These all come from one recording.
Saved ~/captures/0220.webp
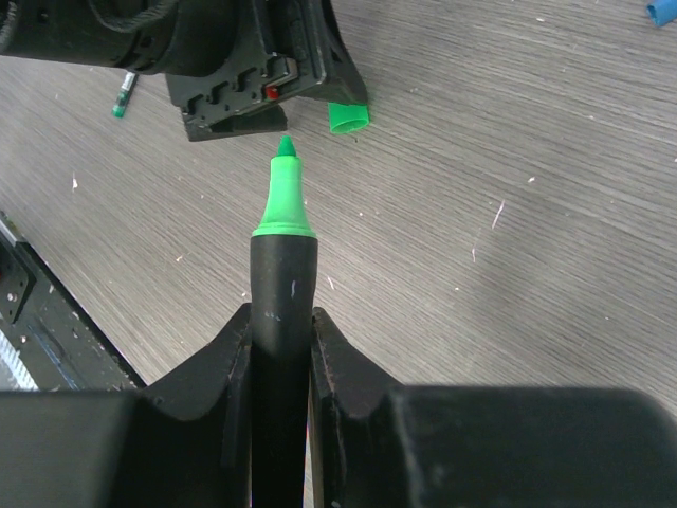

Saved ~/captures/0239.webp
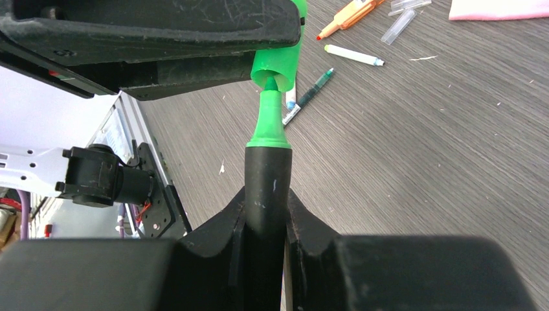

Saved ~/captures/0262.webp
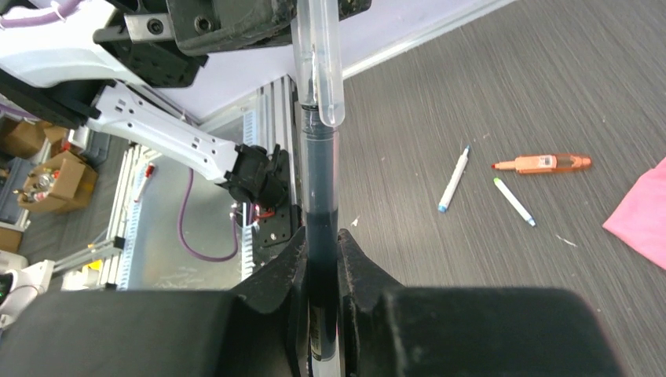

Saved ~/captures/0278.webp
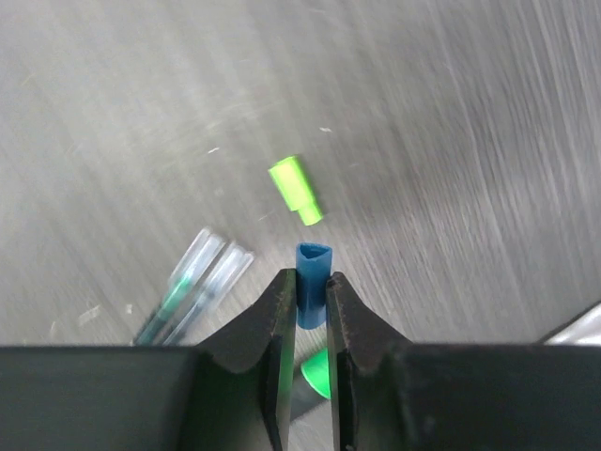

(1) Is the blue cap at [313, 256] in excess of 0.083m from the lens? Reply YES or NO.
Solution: YES
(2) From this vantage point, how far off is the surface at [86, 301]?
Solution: 0.240m
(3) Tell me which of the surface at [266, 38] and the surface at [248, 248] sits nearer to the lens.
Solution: The surface at [266, 38]
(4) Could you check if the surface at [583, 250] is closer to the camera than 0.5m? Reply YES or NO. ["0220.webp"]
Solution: YES
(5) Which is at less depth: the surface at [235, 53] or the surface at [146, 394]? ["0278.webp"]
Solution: The surface at [146, 394]
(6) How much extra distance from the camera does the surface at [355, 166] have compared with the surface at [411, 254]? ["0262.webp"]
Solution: 0.110m
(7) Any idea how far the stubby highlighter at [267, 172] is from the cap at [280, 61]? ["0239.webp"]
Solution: 0.040m
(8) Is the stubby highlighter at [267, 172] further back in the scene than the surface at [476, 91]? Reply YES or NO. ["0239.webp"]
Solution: NO
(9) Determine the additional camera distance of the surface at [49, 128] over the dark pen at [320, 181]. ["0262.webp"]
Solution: 2.882m
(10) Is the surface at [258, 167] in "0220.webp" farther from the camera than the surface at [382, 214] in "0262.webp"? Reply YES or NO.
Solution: NO
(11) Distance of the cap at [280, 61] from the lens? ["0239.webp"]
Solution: 0.100m
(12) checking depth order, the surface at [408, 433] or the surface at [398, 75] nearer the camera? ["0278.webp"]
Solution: The surface at [408, 433]
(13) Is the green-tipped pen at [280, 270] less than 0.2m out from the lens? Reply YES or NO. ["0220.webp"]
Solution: YES
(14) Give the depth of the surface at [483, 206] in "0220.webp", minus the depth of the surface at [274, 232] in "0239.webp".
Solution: 0.180m
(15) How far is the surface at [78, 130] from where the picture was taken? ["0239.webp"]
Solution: 0.689m
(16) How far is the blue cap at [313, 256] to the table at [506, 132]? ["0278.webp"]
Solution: 0.126m
